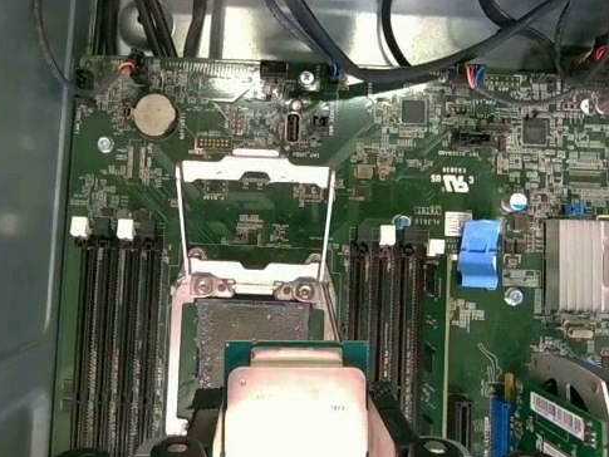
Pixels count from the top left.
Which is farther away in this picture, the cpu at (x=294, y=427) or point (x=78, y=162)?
point (x=78, y=162)
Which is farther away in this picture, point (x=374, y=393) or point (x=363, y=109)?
point (x=363, y=109)
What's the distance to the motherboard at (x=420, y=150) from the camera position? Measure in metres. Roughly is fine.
0.24
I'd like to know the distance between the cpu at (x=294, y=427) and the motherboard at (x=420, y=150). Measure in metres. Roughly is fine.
0.14
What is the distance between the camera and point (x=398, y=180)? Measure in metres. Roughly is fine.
0.24
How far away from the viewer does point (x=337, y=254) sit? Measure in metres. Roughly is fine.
0.23
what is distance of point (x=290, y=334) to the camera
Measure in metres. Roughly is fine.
0.23
